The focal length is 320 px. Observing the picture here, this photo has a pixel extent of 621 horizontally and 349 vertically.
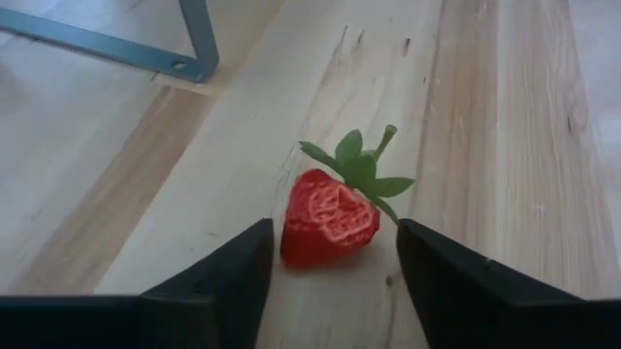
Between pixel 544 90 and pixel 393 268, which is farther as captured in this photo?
pixel 544 90

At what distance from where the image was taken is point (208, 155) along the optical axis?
0.449ft

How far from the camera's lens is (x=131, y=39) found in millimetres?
177

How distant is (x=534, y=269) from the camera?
11.3 cm

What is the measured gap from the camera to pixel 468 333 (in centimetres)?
6.7

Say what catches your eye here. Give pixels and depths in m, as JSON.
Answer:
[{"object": "red strawberry", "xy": [328, 222], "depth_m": 0.098}]

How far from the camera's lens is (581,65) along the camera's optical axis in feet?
0.563

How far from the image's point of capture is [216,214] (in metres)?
0.123

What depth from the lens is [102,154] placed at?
0.446 feet

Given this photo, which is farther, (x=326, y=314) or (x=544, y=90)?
(x=544, y=90)

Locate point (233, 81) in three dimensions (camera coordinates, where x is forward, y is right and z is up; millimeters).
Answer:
(160, -40, 49)

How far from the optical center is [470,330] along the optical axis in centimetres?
6.7

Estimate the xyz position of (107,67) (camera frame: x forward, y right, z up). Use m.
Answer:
(0.164, -0.108, 0.058)

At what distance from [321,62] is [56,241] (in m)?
0.142

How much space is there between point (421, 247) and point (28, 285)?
0.131 meters

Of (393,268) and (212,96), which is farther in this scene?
(212,96)

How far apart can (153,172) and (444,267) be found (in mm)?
116

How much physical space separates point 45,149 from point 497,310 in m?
0.175
